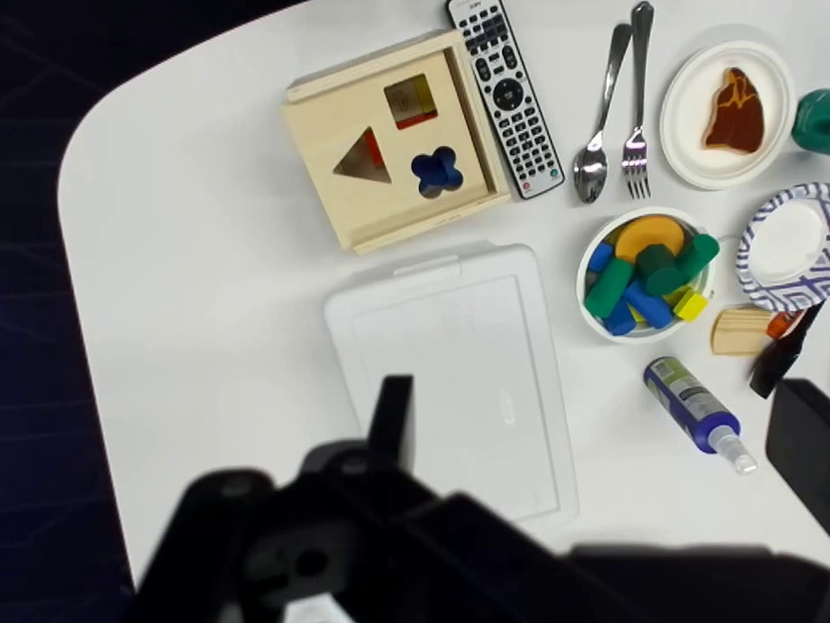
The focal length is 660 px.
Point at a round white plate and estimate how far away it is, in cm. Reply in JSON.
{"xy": [682, 118], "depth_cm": 68.9}
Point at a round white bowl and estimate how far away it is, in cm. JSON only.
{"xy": [641, 338], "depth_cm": 72.4}
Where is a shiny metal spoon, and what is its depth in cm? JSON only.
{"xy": [591, 172], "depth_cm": 67.9}
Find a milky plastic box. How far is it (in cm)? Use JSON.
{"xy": [461, 361], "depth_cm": 63.8}
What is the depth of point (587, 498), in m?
0.871
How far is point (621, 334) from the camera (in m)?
0.708
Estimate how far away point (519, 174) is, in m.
0.668
